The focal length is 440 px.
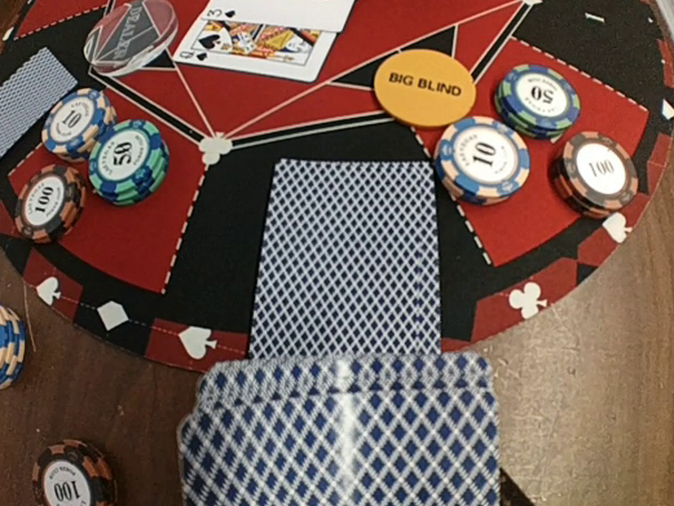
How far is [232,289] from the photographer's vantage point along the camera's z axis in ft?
0.558

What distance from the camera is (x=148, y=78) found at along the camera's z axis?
21.2cm

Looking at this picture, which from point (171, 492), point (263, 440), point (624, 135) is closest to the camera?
point (263, 440)

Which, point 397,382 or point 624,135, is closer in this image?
point 397,382

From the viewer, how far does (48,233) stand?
0.174 m

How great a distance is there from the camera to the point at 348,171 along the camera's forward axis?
0.597 feet

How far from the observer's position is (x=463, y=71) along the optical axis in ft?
0.640

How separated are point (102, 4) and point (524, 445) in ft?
1.171

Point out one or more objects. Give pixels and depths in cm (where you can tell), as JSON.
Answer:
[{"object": "orange big blind disc", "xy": [424, 88], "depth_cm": 19.2}, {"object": "clear round button", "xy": [131, 35]}]

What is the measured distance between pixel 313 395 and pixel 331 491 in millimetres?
17

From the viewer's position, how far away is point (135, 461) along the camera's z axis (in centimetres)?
15.2

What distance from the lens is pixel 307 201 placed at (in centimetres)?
17.7

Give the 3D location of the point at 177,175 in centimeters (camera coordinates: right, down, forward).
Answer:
(-7.3, -3.6, 18.9)

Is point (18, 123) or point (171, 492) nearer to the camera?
point (171, 492)

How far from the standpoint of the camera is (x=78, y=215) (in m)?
0.184

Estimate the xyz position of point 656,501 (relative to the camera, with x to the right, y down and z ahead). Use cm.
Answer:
(13.5, 10.6, 13.0)

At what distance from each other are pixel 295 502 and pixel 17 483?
18.1 cm

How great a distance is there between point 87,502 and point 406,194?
184 mm
